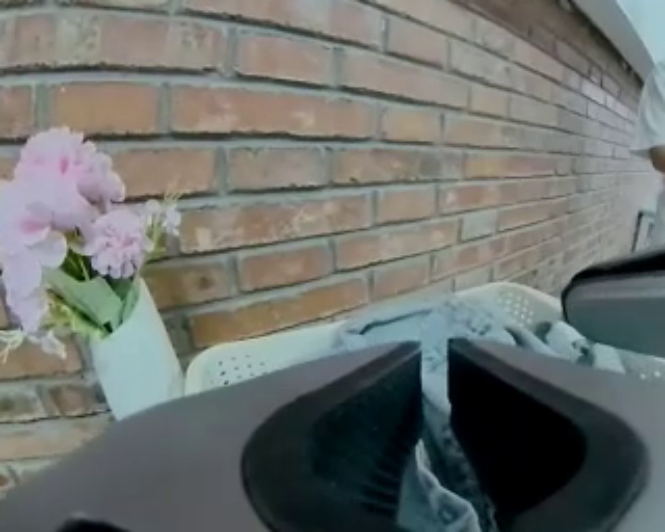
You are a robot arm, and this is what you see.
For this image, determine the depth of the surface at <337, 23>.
That's 29.4cm.
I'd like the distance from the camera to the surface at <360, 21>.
Around 30.2cm.
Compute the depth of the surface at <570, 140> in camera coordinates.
59.7cm.
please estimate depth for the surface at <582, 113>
About 59.0cm.
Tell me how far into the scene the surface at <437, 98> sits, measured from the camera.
Approximately 38.6cm.
